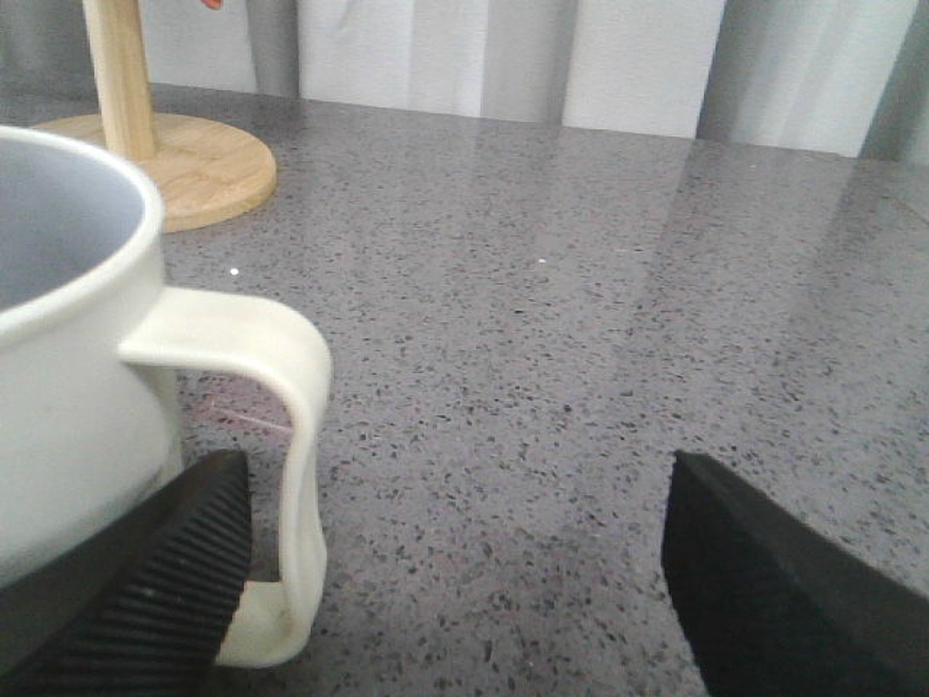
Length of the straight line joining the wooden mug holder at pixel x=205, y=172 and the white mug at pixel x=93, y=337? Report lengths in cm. 26.5 centimeters
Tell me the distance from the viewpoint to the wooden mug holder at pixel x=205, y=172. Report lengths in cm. 33.8 centimeters
